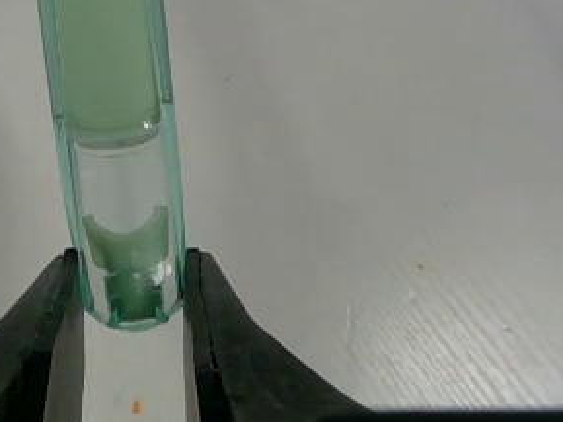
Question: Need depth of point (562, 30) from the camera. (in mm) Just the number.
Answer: 334

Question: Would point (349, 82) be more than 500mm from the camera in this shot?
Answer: Nope

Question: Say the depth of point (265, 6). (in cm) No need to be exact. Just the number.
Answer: 32

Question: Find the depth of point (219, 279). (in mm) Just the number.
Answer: 130

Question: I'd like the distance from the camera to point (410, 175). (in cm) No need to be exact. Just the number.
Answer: 31

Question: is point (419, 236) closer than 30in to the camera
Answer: Yep

